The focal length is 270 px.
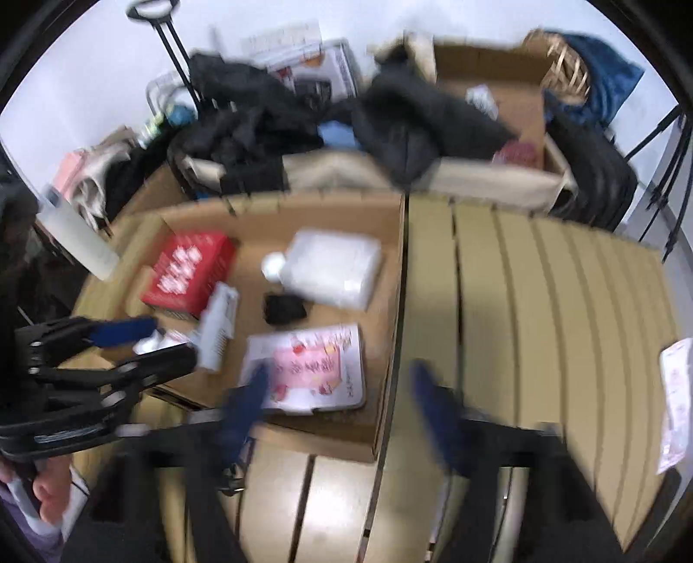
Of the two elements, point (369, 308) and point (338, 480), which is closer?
point (338, 480)

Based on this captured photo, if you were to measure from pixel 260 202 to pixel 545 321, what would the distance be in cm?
33.3

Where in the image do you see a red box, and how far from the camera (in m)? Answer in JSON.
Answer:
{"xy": [186, 272], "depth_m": 0.277}

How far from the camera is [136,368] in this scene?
0.097 metres

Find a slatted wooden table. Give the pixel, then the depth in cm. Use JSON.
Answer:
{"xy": [541, 303], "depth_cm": 22.7}

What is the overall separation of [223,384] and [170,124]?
2.356ft

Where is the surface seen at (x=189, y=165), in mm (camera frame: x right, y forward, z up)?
(-340, 477, 287)

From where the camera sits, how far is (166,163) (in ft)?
1.809

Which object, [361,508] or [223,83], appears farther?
[223,83]

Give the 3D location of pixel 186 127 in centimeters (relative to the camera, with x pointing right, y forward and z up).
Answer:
(-45.3, 56.7, 48.4)

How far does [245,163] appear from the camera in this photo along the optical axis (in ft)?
1.467

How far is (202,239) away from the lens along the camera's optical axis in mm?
295

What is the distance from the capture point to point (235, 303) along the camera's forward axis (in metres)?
0.279

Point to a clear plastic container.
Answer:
(333, 269)

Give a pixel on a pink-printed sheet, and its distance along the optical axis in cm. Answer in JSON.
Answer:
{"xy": [312, 368], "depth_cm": 21.3}

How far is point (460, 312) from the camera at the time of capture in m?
0.244

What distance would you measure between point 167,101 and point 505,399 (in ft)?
3.161

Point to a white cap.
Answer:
(273, 263)

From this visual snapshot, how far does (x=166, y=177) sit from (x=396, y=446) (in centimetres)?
77.6

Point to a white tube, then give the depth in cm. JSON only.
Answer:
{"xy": [218, 325], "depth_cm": 24.8}

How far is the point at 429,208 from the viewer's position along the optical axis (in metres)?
0.311

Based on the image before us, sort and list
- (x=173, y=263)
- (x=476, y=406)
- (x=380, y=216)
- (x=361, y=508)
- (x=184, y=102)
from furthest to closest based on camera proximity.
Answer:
(x=184, y=102) > (x=173, y=263) > (x=380, y=216) > (x=476, y=406) > (x=361, y=508)

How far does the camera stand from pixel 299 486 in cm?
18.4
